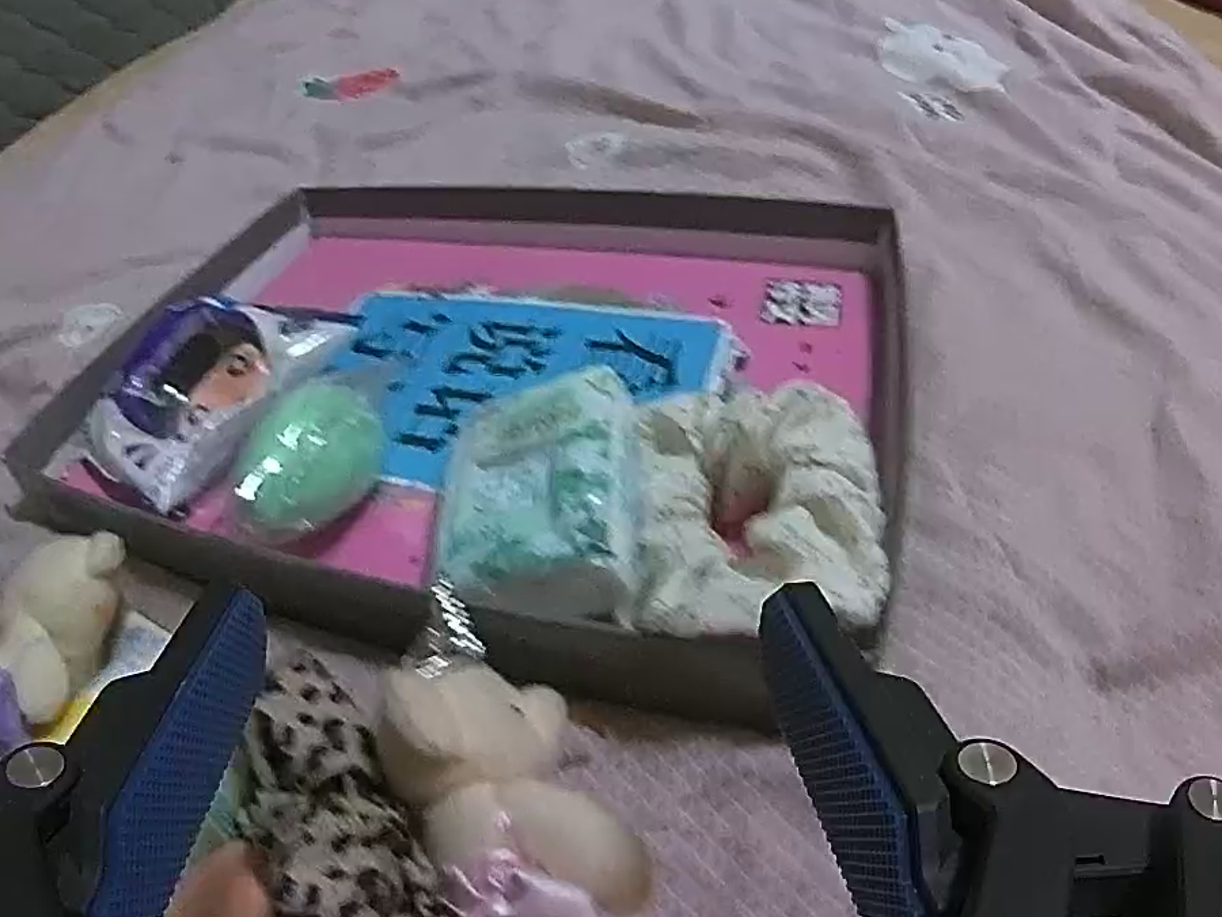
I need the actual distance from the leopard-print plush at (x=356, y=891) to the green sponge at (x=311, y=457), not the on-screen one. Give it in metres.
0.134 m
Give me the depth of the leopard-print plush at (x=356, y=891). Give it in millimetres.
128 mm
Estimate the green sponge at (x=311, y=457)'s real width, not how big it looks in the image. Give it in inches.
1.5 in
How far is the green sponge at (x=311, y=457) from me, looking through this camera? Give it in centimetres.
23.9 cm
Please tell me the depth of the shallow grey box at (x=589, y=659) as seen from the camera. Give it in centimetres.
19.4 cm
